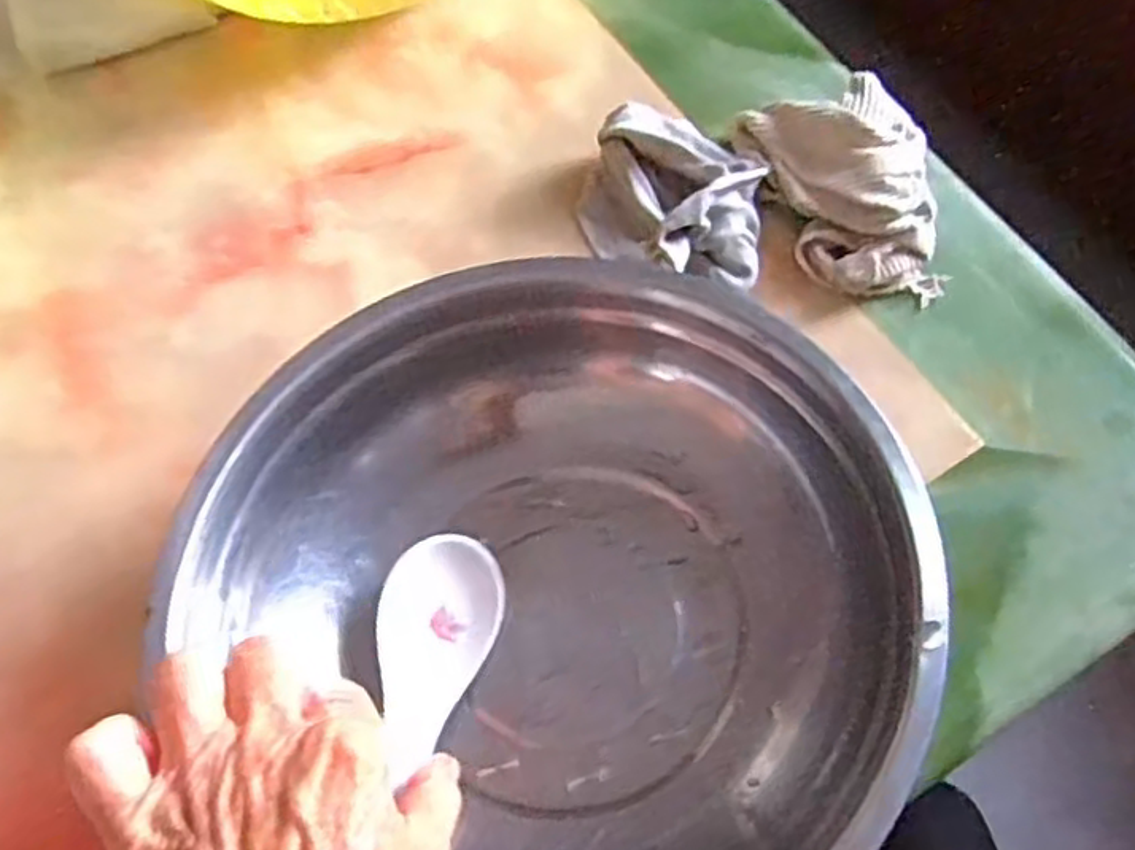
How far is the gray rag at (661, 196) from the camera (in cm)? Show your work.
Opposite edges: (582, 196), (760, 236)
Physical size ≈ 8.6 cm
Apparent size = √((760 - 582)² + (236 - 196)²) = 182 px
Focal length ≈ 970 px
Distance = focal length × physical size / apparent size = 970 × 8.6 / 182 = 45.8 cm
